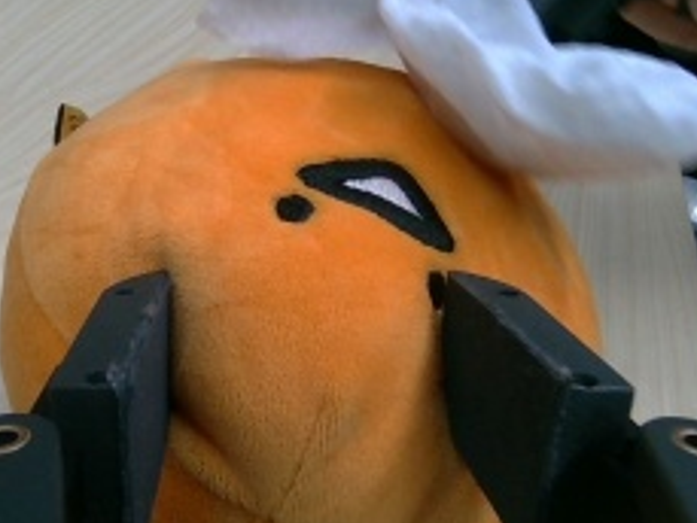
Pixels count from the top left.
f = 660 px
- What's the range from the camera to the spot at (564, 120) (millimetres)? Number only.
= 110
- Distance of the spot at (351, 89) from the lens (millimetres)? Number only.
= 113
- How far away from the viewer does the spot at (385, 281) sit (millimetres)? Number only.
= 94
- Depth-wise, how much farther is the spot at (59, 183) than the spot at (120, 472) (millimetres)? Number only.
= 38
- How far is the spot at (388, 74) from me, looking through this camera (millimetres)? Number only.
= 128
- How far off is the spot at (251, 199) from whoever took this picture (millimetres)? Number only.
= 96
